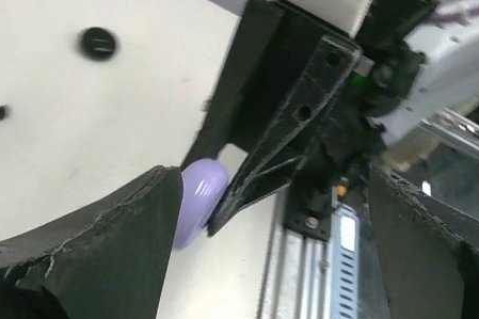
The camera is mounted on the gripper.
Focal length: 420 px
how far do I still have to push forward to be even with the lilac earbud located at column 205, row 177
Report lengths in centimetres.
2.9 centimetres
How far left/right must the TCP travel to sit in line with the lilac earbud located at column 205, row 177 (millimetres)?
Left by 33 millimetres
